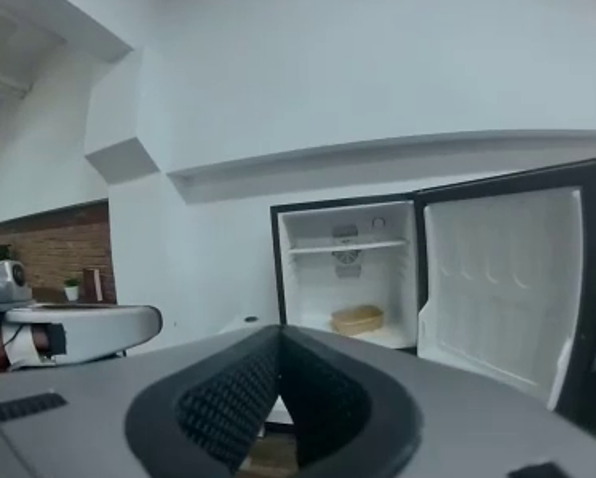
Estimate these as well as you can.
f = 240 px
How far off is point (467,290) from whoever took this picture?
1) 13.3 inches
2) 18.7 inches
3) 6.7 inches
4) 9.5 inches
2
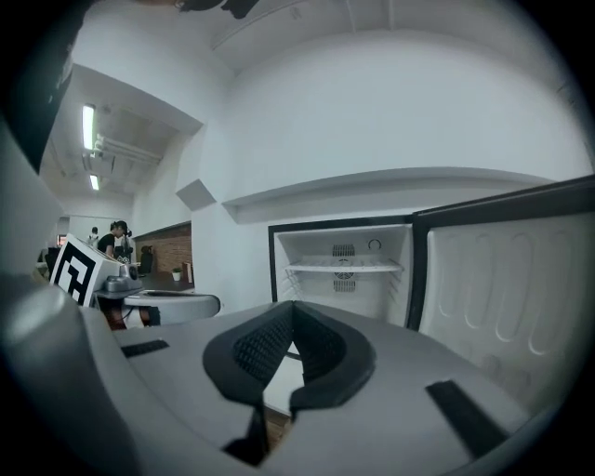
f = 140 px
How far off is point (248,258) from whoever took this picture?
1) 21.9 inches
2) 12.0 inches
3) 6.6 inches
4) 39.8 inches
4
